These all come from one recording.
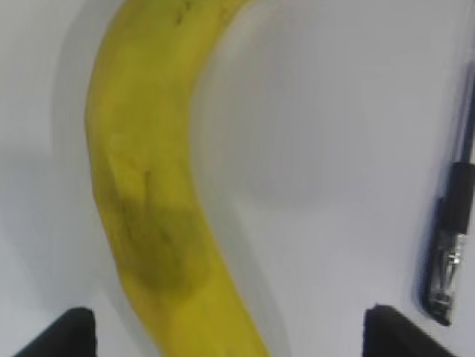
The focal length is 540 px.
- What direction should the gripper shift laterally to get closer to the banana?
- Left
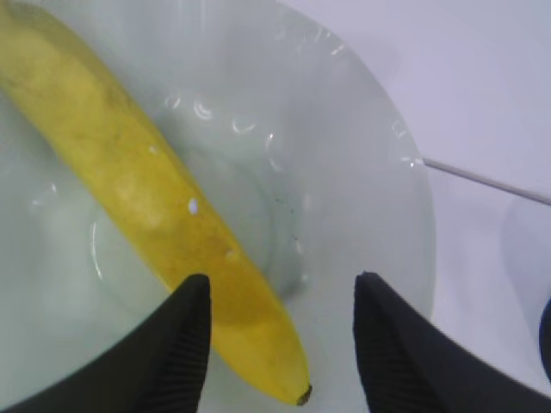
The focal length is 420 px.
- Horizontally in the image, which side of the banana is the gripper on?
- Right
